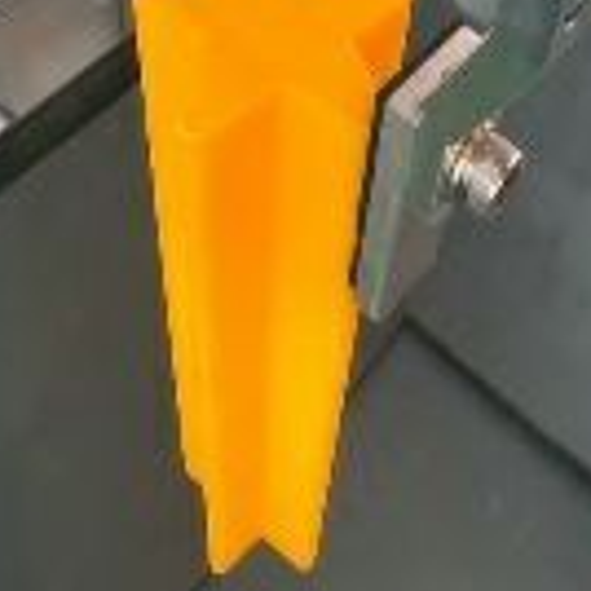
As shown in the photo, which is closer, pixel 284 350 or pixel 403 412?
pixel 284 350

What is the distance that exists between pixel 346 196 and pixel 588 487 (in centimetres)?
39.9

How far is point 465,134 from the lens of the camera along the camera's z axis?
0.109 meters

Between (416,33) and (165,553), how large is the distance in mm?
350

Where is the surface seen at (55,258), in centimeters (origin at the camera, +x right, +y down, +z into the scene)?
(-13.0, -1.5, 36.6)

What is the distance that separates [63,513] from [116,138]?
0.160 meters

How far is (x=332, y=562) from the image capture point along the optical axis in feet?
1.427

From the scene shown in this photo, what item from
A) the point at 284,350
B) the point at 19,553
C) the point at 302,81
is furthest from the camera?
the point at 19,553

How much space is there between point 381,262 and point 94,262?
0.283 meters

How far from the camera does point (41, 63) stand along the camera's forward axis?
96.2cm

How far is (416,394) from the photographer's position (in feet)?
1.635

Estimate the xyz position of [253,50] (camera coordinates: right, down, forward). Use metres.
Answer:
(-0.008, -0.034, 0.128)

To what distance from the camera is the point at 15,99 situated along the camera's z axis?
94.7 centimetres

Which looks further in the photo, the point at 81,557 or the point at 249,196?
the point at 81,557

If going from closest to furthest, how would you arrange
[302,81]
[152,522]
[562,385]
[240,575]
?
[302,81]
[152,522]
[240,575]
[562,385]

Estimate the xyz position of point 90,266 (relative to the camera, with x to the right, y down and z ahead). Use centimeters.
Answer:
(-11.4, -1.2, 37.8)

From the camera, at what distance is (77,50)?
3.285 feet

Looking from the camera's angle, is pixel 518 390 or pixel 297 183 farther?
pixel 518 390

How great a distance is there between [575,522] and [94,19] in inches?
32.99

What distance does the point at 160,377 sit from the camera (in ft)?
1.316

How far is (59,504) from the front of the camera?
1.197 ft

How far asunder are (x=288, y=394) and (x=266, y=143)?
6.4 cm

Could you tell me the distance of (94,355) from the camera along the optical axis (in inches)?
14.89
